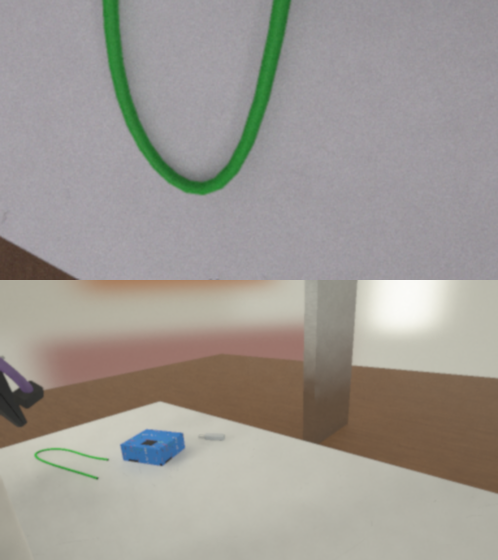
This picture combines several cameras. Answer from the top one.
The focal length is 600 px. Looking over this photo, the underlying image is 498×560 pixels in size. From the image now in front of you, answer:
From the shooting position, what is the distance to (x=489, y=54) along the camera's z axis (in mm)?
150

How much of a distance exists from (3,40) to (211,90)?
0.079 meters

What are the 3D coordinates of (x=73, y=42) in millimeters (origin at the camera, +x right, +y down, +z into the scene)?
(-58, -32, 200)

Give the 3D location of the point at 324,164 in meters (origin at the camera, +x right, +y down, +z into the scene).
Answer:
(0.024, 0.008, 0.191)

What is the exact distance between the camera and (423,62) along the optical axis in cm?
15.8

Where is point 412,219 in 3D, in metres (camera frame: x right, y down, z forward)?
(0.052, 0.025, 0.190)

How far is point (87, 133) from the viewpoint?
0.733ft

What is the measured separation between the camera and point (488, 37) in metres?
0.148

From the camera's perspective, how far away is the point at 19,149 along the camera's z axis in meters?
0.244

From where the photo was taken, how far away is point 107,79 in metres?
0.204

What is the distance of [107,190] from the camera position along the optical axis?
0.784 ft

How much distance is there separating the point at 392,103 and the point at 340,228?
5.4 cm

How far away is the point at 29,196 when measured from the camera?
26.1 cm

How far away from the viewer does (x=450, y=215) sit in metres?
0.184
